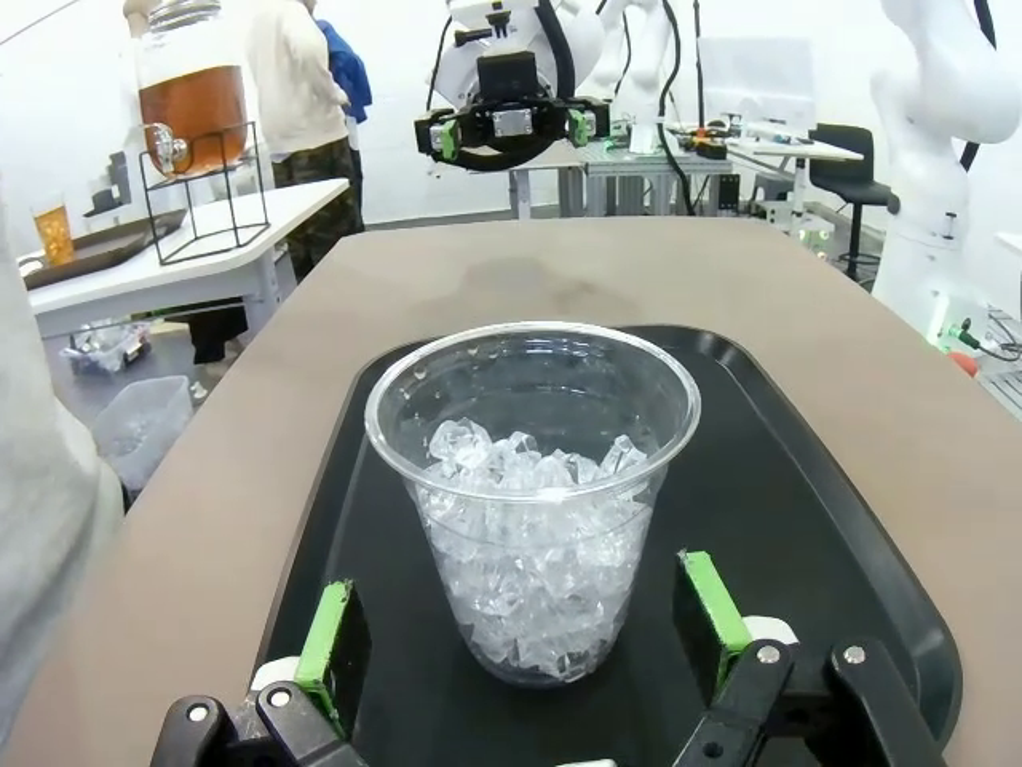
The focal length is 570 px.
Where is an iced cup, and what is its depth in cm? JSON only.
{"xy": [530, 435], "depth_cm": 19.9}
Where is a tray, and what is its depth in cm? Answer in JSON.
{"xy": [754, 494], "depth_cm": 27.4}
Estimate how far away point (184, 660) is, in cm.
20.1
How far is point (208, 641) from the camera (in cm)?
21.1
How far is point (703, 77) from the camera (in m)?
2.139
